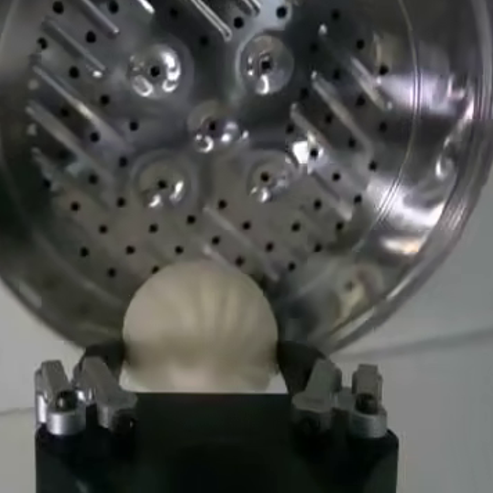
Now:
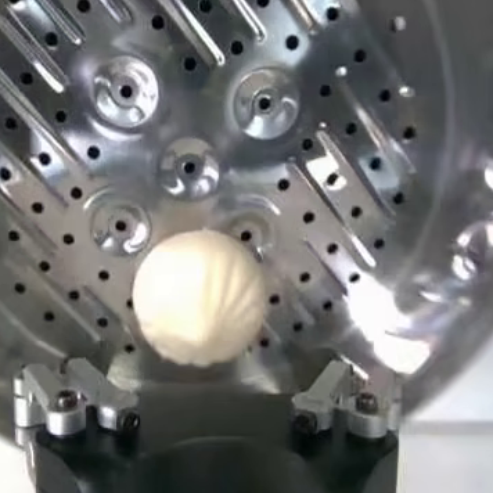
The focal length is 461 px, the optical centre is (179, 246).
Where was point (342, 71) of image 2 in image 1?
[323, 28]
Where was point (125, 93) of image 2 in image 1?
[154, 72]
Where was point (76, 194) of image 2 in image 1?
[123, 163]
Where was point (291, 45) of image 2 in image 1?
[281, 14]
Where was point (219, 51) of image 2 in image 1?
[225, 28]
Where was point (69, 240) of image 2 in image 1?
[122, 203]
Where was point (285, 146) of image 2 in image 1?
[287, 96]
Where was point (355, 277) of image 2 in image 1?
[358, 198]
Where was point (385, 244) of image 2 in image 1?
[378, 165]
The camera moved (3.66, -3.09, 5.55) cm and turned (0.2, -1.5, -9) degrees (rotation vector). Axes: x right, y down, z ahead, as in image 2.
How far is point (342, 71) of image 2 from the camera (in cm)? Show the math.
In image 1: (323, 28)
Lens distortion: small
With the camera's turn undone = (323, 28) rotated by (-0.2, 1.5, 9) degrees = (369, 54)
Shift in x = 369 - 342 = 27 px
Pixels from centre = 369 - 179 = 190 px
Depth = (focal length * move right - pixels from centre * move ahead) / shift = (461 * 3.66 - 190 * 5.55) / 27 = (1687.26 - 1054.5) / 27 = 632.76 / 27 = 23.4 cm
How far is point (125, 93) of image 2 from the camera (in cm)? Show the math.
In image 1: (154, 72)
Lens distortion: small
With the camera's turn undone = (154, 72) rotated by (-0.2, 1.5, 9) degrees = (193, 73)
Shift in x = 193 - 125 = 68 px
Pixels from centre = 193 - 179 = 14 px
Depth = (focal length * move right - pixels from centre * move ahead) / shift = (461 * 3.66 - 14 * 5.55) / 68 = (1687.26 - 77.7) / 68 = 1609.56 / 68 = 23.7 cm
